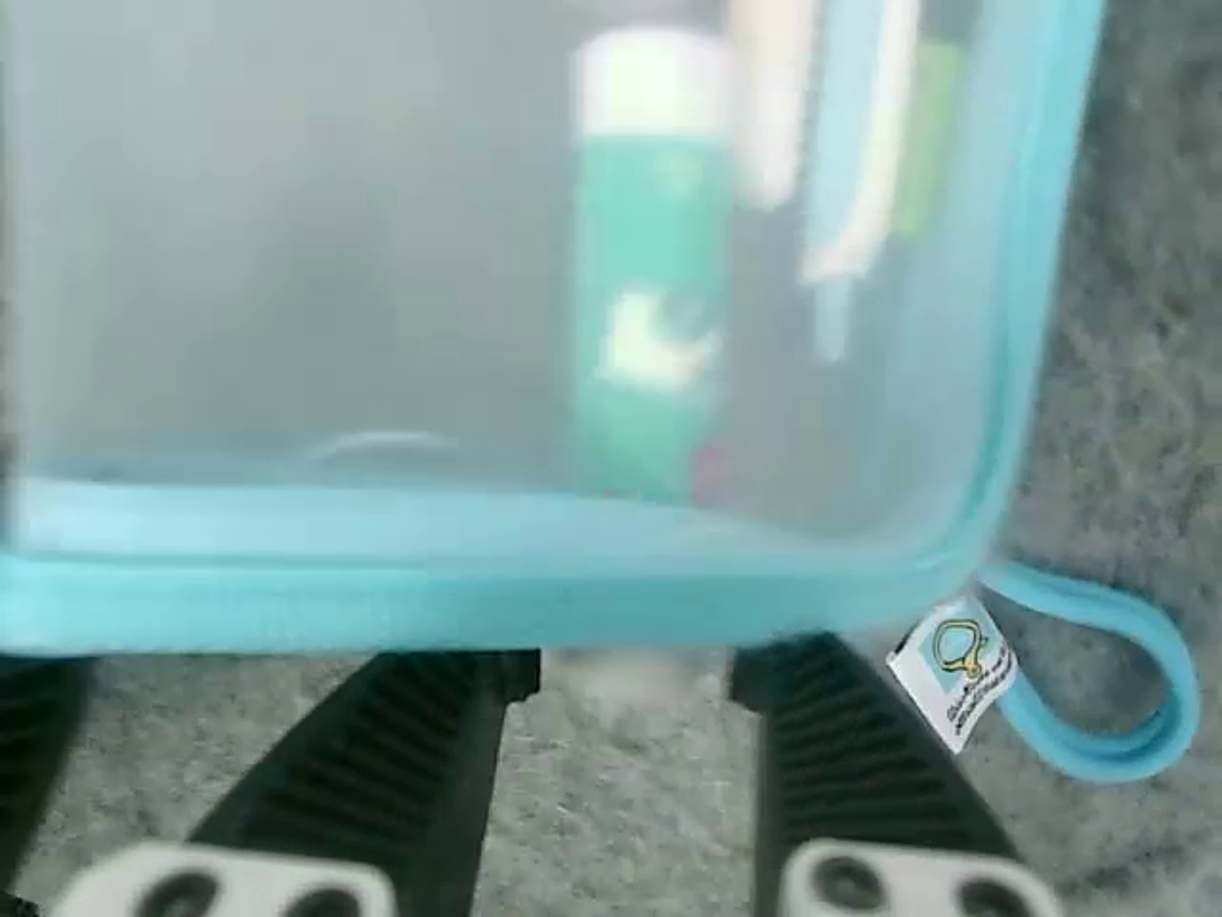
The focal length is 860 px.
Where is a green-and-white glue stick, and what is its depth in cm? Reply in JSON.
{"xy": [655, 163], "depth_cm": 14.5}
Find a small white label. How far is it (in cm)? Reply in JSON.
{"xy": [957, 663], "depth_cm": 20.4}
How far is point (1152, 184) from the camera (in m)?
0.165
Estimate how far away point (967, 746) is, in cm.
21.4
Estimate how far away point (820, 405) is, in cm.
16.0
